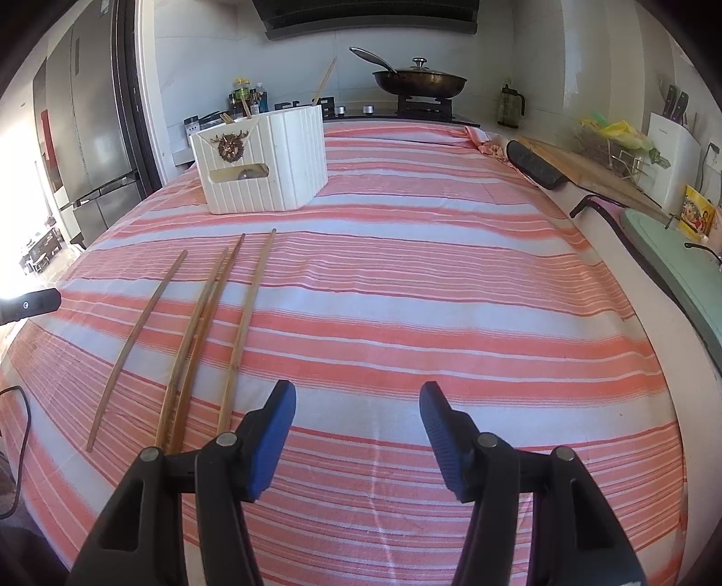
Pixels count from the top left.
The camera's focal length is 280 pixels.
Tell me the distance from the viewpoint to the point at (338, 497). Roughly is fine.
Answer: Approximately 106 mm.
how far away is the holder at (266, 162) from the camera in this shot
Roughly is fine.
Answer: Approximately 273 mm.
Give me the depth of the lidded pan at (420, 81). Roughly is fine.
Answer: Approximately 604 mm.
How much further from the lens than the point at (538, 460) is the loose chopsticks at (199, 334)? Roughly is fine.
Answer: Approximately 115 mm.
